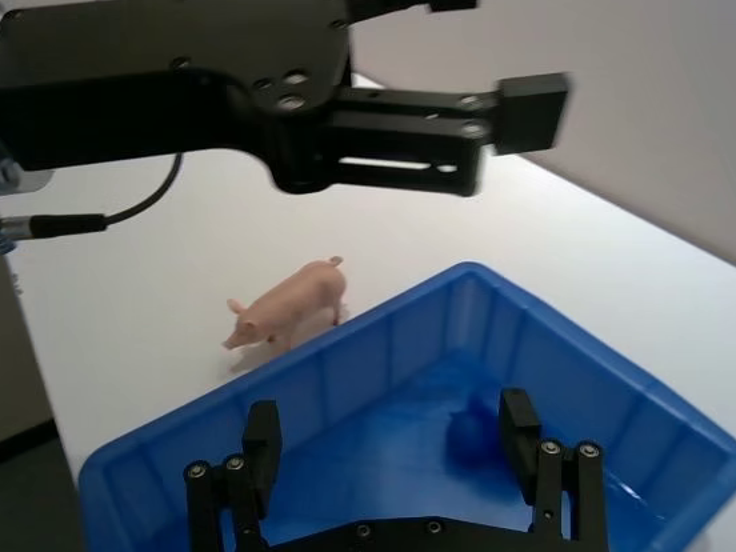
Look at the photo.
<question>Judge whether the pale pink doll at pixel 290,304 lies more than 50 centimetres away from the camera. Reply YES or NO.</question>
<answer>NO.</answer>
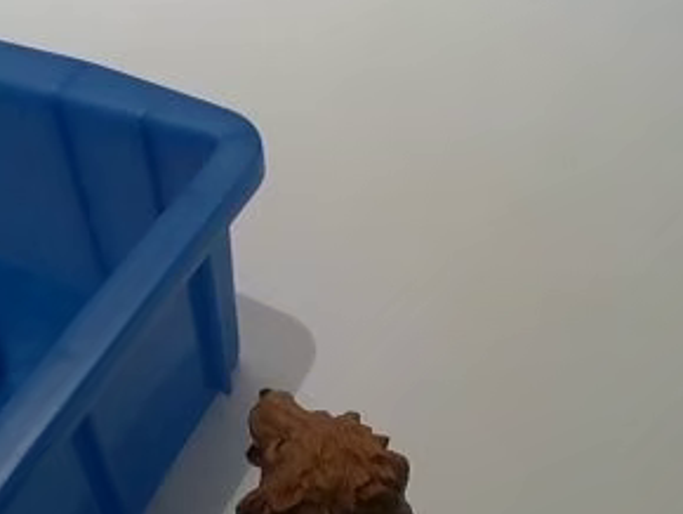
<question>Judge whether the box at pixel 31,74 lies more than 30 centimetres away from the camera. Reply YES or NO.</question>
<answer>NO.</answer>
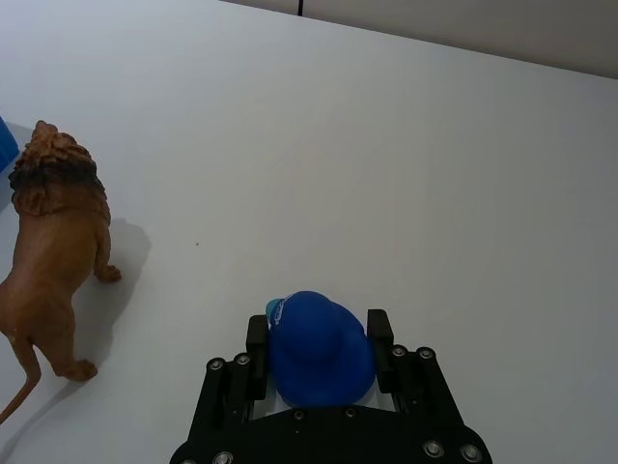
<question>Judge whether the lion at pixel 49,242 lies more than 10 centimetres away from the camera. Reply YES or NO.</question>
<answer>YES.</answer>
